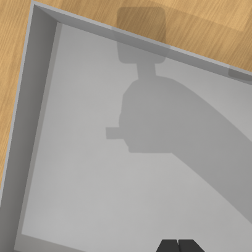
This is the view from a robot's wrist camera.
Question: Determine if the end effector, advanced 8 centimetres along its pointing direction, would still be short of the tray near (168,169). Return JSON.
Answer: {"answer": true}

